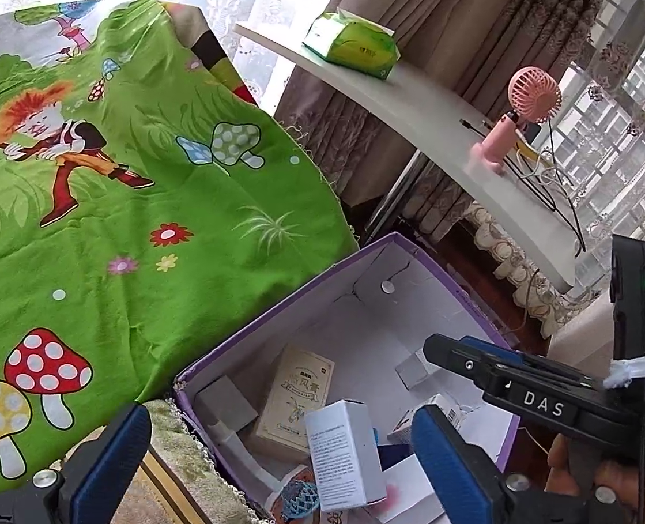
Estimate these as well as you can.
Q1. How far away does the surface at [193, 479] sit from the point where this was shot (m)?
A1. 0.134 meters

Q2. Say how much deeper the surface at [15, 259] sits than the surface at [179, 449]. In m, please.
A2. 0.050 meters

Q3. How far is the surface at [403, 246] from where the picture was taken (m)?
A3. 0.404 meters

